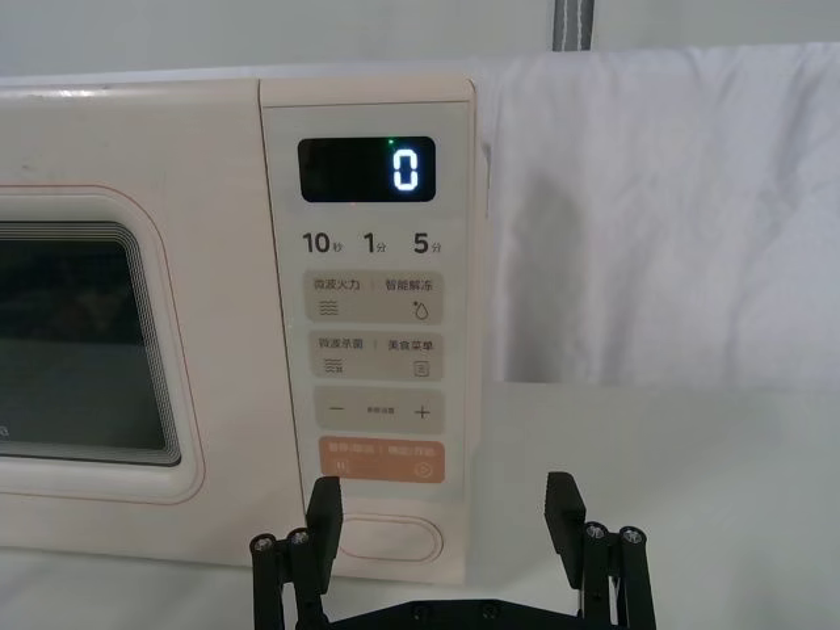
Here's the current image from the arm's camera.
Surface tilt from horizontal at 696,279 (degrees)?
89°

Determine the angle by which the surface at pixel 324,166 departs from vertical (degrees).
1°

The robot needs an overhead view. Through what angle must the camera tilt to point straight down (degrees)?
70°

